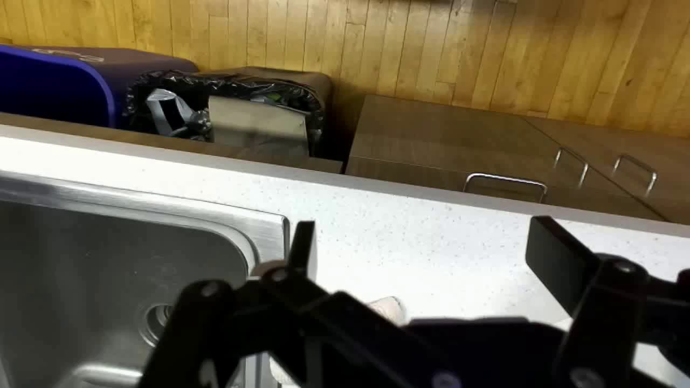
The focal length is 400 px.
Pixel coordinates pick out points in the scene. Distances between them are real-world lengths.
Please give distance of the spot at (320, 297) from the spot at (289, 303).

Roughly 0.9 centimetres.

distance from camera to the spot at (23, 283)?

Roughly 59.6 centimetres.

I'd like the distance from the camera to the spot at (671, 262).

Roughly 41.3 centimetres.

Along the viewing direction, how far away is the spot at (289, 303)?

Roughly 10.3 centimetres.

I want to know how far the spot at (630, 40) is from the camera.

Roughly 104.9 centimetres.

